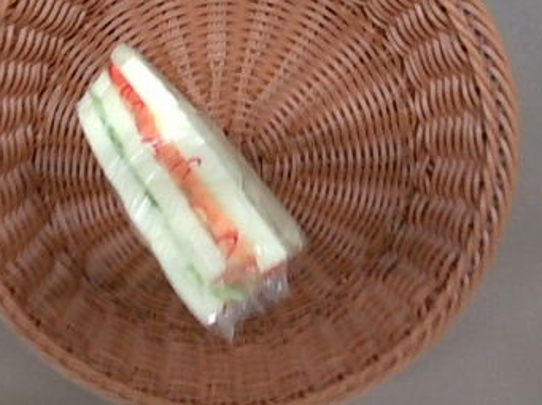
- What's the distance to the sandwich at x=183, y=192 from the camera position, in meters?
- Around 0.270 meters.
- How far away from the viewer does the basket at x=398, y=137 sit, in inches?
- Around 14.0 inches.
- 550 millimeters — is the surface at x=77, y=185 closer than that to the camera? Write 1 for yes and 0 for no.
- 1
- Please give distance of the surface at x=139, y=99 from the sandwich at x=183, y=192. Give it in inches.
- Around 2.3 inches.
